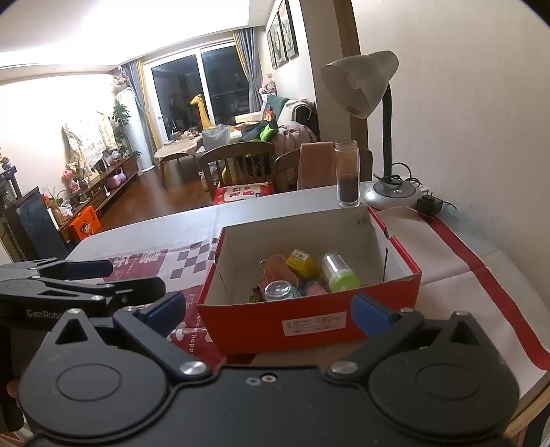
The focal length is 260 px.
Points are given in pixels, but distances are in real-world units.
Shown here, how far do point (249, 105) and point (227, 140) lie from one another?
2443 millimetres

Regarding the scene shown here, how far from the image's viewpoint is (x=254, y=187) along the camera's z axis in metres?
1.37

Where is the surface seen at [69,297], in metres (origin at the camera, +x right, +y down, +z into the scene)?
(-0.115, 0.036, 0.110)

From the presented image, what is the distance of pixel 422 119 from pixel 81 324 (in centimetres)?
94.2

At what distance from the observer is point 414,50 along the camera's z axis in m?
0.57

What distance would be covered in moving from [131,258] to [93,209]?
271.6 cm

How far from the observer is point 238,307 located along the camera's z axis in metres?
0.28

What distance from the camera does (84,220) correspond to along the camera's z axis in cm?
240.4

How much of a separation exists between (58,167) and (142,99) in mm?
2331

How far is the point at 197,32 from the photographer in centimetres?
323.6

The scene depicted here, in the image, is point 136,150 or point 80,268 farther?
point 136,150

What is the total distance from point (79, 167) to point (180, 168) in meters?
1.70

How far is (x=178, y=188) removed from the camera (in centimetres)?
323.2

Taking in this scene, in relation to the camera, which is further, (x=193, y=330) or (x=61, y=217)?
(x=61, y=217)

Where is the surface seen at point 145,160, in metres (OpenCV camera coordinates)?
(-2.412, -1.443, 4.387)

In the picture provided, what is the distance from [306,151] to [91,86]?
4255 mm

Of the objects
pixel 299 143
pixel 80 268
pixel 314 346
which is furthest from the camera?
pixel 299 143

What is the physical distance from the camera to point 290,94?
291.3 centimetres

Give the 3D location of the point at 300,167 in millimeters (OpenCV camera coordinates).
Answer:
(138, -302, 1114)

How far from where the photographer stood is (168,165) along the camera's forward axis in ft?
13.92

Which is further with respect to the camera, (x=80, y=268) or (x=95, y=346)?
(x=80, y=268)

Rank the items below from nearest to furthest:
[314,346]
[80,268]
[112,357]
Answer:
[112,357] < [80,268] < [314,346]

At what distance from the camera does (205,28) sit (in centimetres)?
312.9
